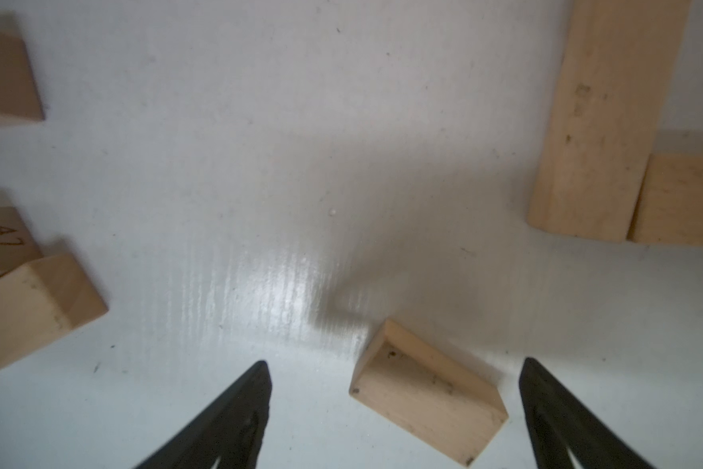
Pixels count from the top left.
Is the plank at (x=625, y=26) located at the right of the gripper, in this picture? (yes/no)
Yes

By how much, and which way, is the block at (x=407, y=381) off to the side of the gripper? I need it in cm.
0.8 cm right

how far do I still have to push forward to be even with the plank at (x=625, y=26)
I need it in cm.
Approximately 4.3 cm

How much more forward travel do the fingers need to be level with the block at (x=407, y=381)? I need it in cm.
Approximately 1.0 cm

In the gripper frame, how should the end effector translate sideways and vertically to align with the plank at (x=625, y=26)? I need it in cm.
7.7 cm right, 10.3 cm up

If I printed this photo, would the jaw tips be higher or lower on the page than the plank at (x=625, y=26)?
Lower

